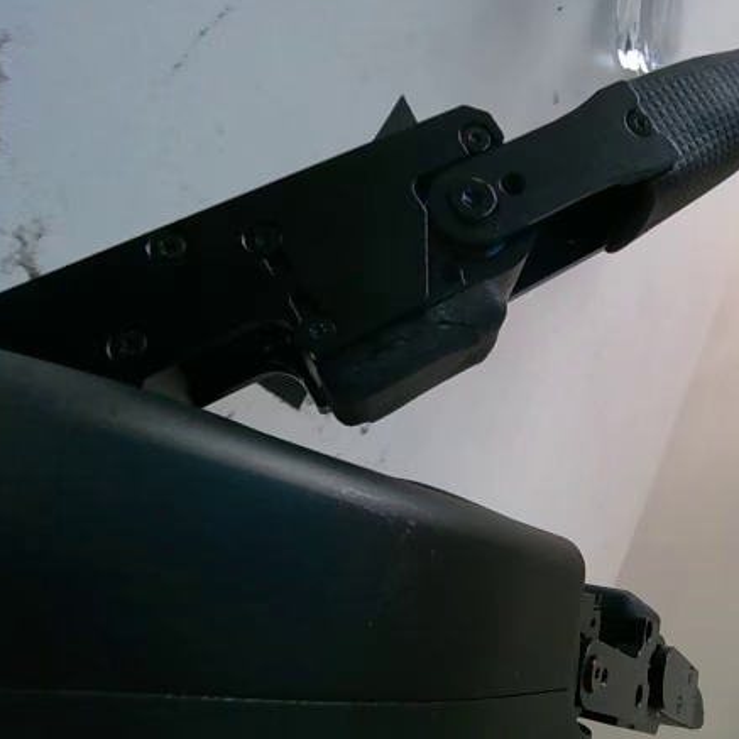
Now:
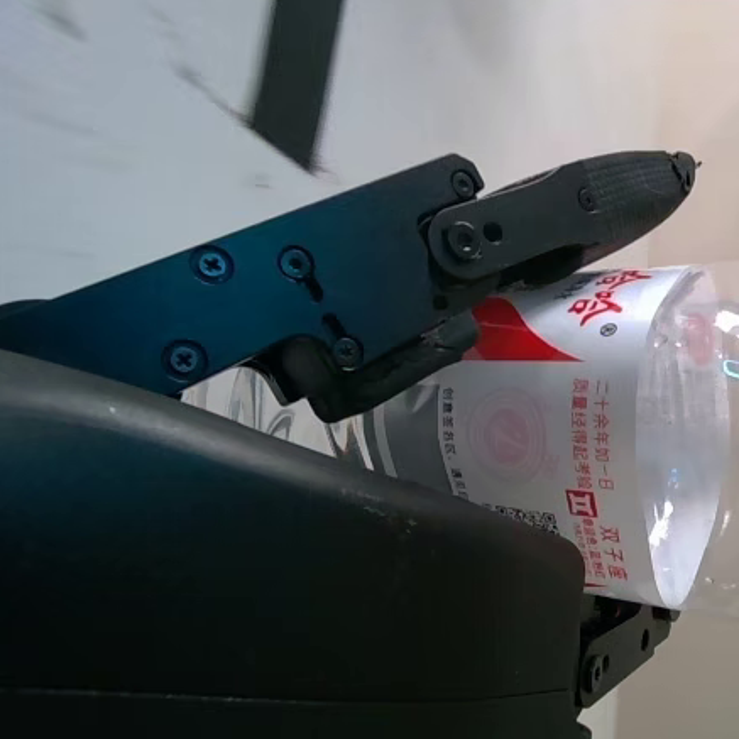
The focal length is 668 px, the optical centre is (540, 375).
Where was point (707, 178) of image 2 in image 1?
out of view
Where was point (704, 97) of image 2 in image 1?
out of view
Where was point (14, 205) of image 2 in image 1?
out of view
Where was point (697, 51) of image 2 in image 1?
out of view
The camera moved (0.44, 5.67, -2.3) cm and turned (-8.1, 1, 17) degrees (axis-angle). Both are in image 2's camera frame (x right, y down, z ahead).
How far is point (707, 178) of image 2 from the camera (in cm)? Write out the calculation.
Same point in image 1: out of view, so can't triangulate
Depth by eye ≈ 74.3 cm
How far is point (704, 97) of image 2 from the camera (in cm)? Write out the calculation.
Same point in image 1: out of view, so can't triangulate
Depth by eye ≈ 74.7 cm
